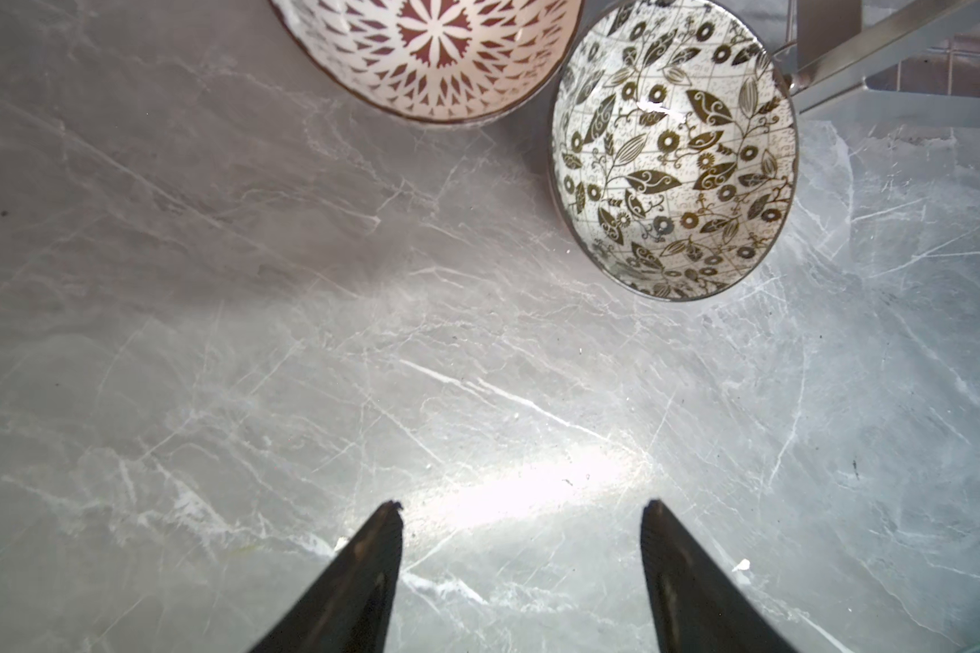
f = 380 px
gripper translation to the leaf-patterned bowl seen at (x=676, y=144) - 82mm to the right, then 69mm up, then 159mm forward
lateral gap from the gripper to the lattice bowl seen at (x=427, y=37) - 44mm to the left
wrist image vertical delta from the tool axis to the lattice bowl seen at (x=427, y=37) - 112mm up
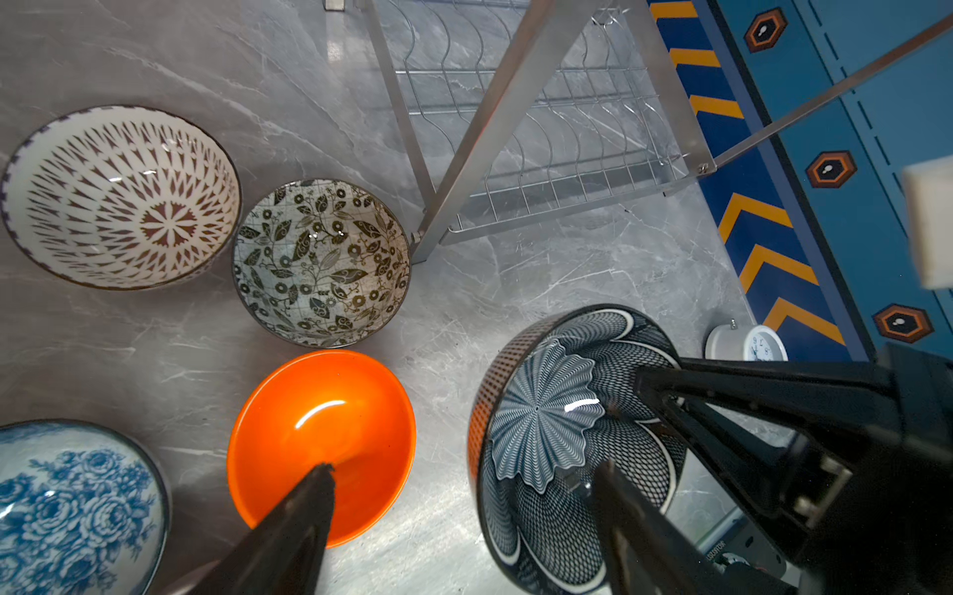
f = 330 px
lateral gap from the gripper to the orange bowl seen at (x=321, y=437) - 107mm to the left
